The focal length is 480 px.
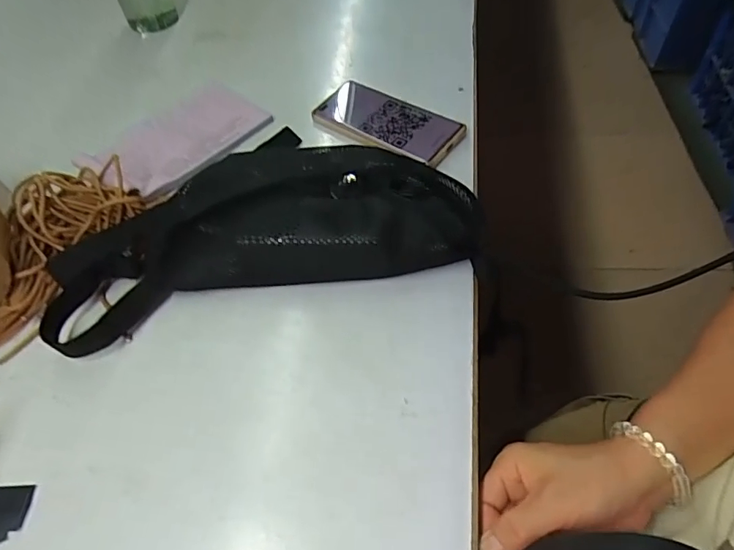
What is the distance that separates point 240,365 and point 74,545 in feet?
0.525

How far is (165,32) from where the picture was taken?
733mm

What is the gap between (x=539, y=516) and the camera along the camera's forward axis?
283mm

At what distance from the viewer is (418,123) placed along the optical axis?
1.767 ft

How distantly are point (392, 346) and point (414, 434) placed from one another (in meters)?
0.075

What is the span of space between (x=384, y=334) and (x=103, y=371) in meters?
0.229

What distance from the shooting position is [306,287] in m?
0.430

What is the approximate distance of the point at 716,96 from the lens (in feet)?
5.123

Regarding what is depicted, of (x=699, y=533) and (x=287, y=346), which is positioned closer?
(x=699, y=533)

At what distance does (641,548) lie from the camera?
0.238m

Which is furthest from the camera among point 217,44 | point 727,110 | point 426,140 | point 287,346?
point 727,110

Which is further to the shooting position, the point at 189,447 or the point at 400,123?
the point at 400,123

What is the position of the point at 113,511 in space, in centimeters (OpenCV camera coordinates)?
(-17.4, 16.3, 32.8)

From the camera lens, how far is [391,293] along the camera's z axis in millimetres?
418

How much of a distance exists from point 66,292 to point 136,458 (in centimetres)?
16.4

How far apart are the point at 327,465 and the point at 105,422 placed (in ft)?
0.571

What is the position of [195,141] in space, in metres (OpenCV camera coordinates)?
(-0.188, -0.146, 0.547)

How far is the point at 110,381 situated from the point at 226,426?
0.108 meters

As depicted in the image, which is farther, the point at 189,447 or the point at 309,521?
the point at 189,447

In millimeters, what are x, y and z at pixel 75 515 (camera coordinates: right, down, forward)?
(-201, 166, 328)

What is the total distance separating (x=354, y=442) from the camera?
34.1cm

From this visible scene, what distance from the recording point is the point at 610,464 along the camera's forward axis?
290 millimetres

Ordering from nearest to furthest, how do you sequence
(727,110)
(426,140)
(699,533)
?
(699,533) < (426,140) < (727,110)
